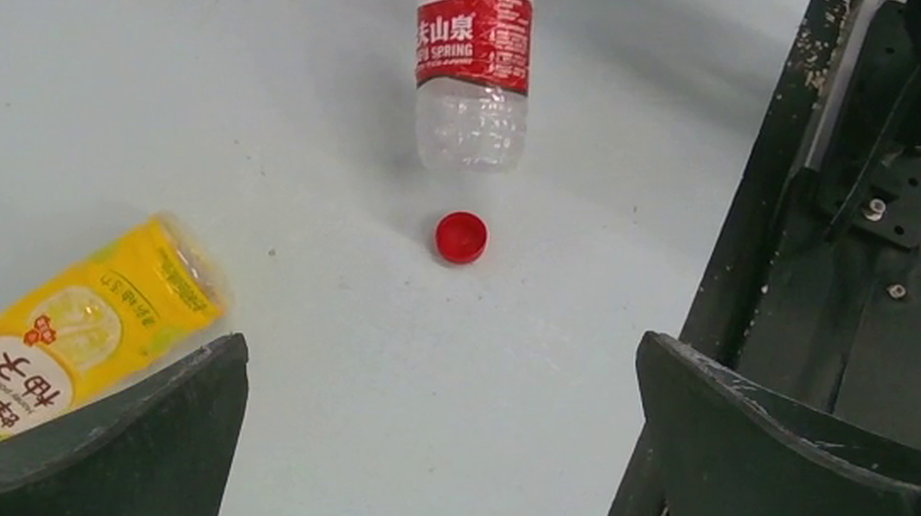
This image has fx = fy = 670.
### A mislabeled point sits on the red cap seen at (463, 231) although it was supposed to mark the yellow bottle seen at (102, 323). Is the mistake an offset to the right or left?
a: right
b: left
a

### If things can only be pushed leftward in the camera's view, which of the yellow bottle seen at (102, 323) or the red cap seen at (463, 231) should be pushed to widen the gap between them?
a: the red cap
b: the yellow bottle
b

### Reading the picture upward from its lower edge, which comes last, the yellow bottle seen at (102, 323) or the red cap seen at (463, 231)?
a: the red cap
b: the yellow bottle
a

